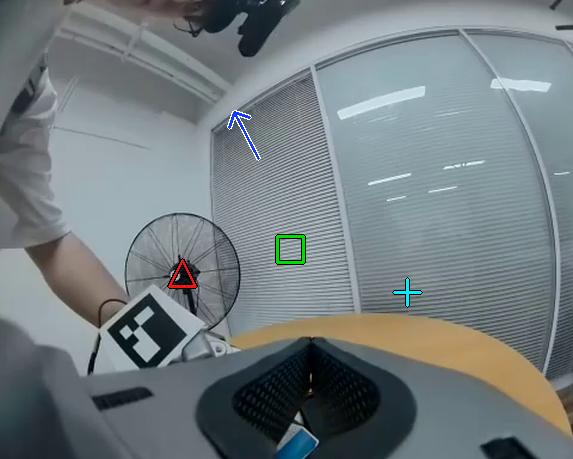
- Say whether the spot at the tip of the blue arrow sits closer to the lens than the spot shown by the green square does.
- No
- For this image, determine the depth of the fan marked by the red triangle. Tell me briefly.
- I'd estimate 1.020 m.
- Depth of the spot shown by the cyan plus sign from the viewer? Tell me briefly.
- It's roughly 0.705 m from the lens.
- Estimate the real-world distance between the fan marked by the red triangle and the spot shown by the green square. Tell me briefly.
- Approximately 0.681 m.
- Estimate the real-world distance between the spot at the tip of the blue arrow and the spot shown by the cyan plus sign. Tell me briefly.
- About 1.860 m, straight-line.
